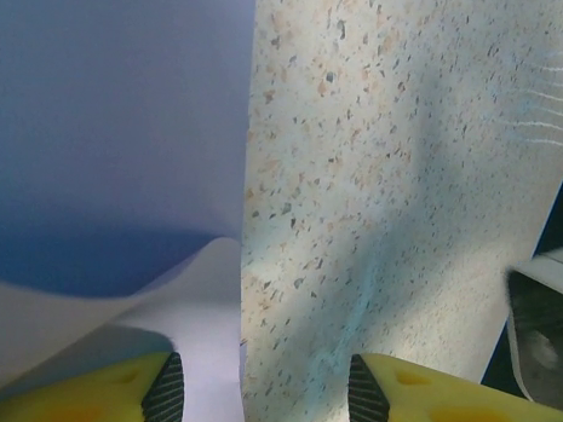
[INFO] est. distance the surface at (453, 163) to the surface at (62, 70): 174 mm
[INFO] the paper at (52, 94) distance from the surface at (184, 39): 23 mm
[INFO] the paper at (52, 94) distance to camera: 60 mm
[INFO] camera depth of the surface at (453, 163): 201 mm
